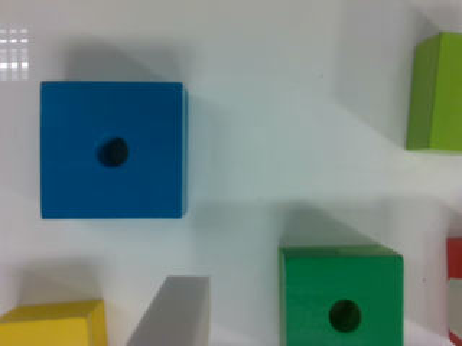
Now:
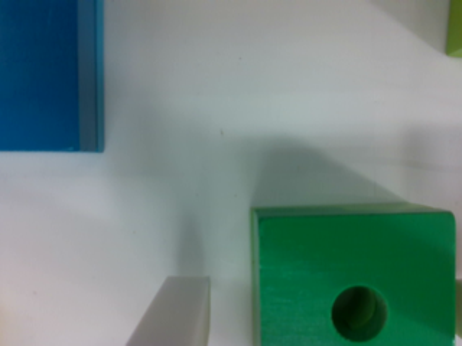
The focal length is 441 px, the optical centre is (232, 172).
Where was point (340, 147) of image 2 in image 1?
[336, 208]
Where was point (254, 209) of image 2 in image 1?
[281, 250]
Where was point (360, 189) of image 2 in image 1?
[349, 235]
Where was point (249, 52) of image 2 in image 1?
[278, 148]
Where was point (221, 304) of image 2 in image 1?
[259, 308]
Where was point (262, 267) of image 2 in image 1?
[287, 287]
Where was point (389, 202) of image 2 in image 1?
[368, 244]
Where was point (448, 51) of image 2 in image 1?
[407, 147]
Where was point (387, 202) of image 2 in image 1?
[367, 244]
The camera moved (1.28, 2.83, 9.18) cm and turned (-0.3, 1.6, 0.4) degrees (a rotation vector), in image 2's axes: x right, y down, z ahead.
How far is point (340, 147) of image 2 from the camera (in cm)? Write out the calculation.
Match in image 1: (336, 208)
Lens distortion: small
Without the rotation = (336, 208) rotated by (0.3, -1.6, -0.4) degrees = (323, 205)
Disparity in y = 205 − 147 = 58 px
Pixels from centre = 205 − 172 = 33 px
Depth = (focal length × move down − pixels from centre × move ahead) / disparity = (441 × 2.83 − 33 × 9.18) / 58 = (1248.03 − 302.94) / 58 = 945.09 / 58 = 16.3 cm
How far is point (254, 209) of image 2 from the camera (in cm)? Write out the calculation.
Match in image 1: (281, 250)
Lens distortion: small
Without the rotation = (281, 250) rotated by (0.3, -1.6, -0.4) degrees = (269, 247)
Disparity in y = 247 − 209 = 38 px
Pixels from centre = 247 − 172 = 75 px
Depth = (focal length × move down − pixels from centre × move ahead) / disparity = (441 × 2.83 − 75 × 9.18) / 38 = (1248.03 − 688.5) / 38 = 559.53 / 38 = 14.7 cm
